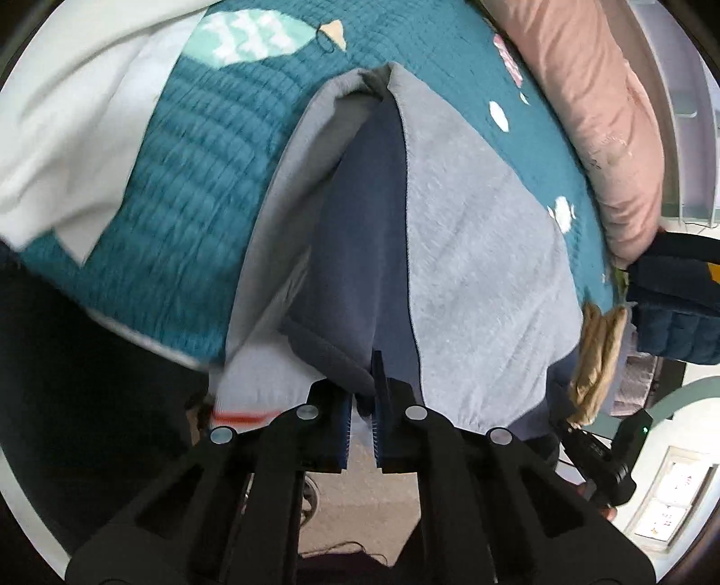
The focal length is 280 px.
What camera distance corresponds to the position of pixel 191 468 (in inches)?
1.97

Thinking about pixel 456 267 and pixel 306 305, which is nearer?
pixel 306 305

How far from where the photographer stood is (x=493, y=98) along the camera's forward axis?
25.9 cm

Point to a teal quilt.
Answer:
(179, 202)

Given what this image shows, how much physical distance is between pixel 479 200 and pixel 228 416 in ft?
0.726

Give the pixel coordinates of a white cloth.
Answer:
(81, 112)

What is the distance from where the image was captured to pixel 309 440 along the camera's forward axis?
0.224ft

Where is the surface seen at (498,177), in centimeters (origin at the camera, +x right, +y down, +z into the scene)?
(11.2, -9.3, 19.1)

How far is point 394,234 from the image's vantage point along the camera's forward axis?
0.146m

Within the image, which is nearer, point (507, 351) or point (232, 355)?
point (232, 355)

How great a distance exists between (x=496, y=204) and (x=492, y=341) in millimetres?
107

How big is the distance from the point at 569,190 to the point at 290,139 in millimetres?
522

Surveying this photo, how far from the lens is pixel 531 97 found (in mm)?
321

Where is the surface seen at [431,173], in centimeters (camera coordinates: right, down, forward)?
(4.5, -7.3, 15.7)

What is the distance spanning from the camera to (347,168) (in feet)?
0.427

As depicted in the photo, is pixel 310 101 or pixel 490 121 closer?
pixel 310 101

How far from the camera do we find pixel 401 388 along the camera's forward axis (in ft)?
0.301

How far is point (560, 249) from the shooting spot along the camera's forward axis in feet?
0.809

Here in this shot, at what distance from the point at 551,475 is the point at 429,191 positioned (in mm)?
156
